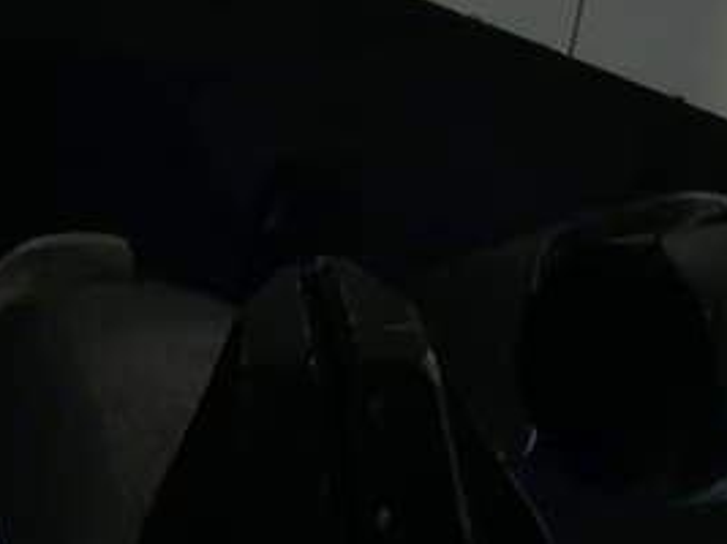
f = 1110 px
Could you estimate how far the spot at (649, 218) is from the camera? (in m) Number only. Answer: 0.458
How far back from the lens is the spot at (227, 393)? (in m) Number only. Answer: 0.084
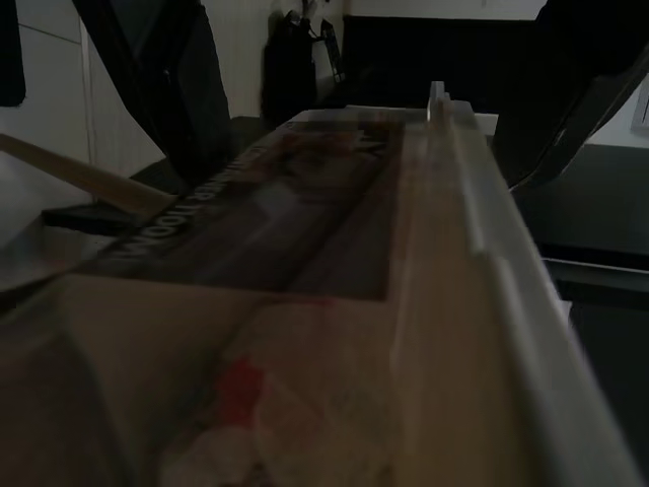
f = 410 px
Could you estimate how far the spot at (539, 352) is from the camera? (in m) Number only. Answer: 0.065
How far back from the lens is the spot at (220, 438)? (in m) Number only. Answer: 0.058
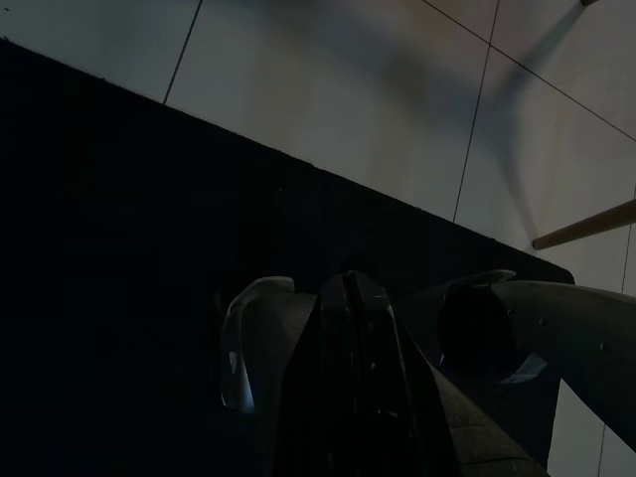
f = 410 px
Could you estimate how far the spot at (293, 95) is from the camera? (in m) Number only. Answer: 0.616
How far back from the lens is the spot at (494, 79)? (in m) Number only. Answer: 0.858
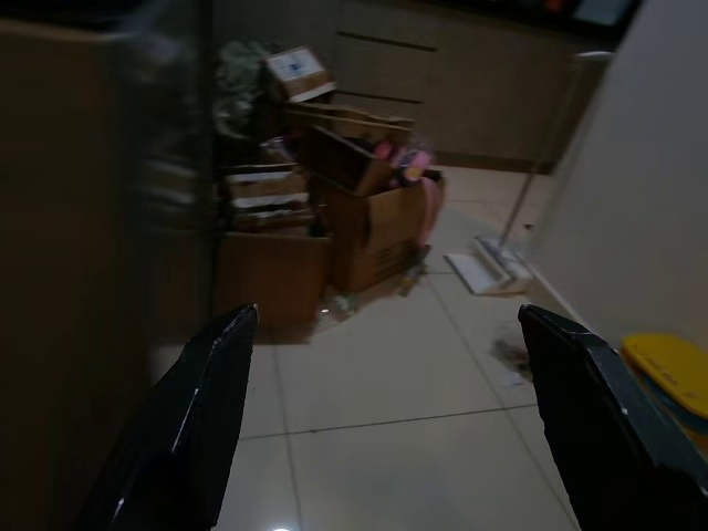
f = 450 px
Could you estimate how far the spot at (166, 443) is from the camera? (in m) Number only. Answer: 0.066
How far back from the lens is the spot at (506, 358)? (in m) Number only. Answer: 1.153
